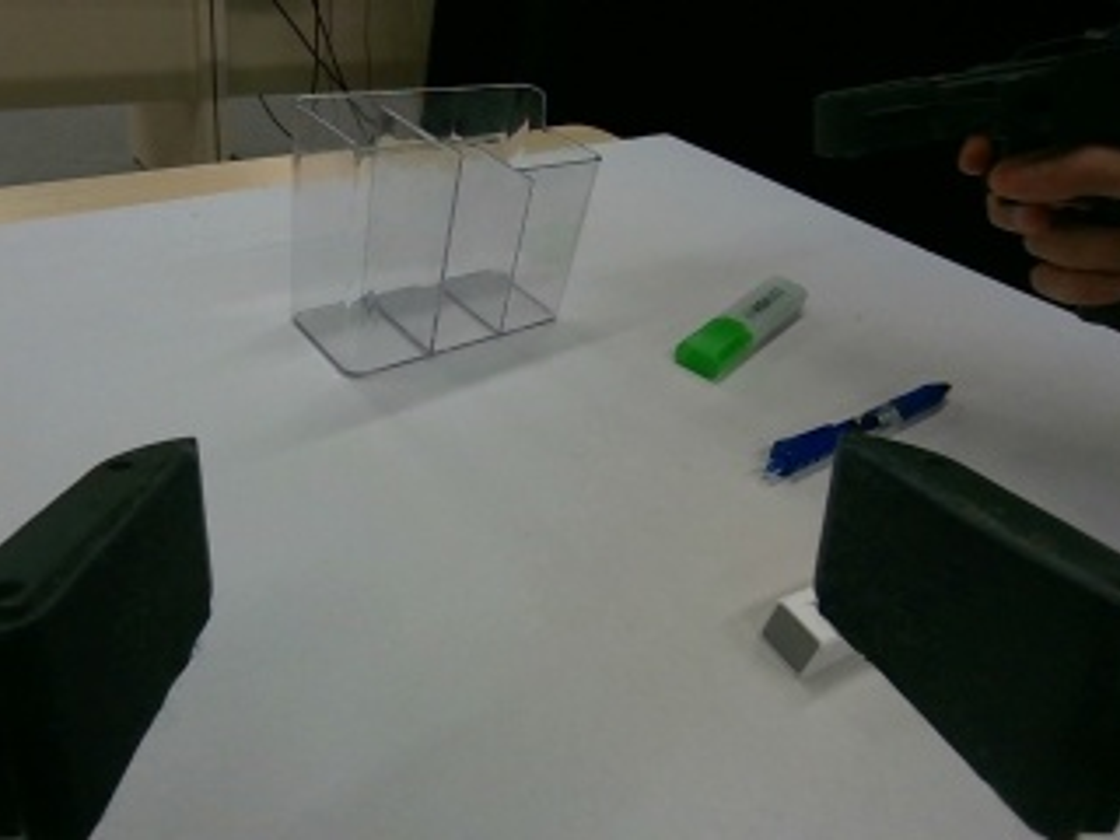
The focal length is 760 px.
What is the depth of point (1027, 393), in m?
0.404
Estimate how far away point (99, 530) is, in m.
0.065
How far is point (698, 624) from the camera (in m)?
0.250
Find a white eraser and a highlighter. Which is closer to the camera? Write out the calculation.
White eraser: at (796, 631), depth: about 23.3 cm
Highlighter: at (736, 323), depth: about 38.8 cm
Comparison: 23.3 < 38.8
Closer: white eraser
